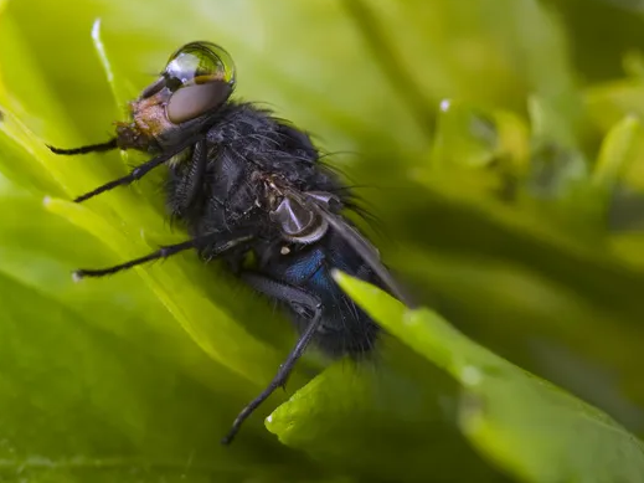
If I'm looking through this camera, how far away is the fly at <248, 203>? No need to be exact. The camera is 4 centimetres from the fly at <248, 203>.
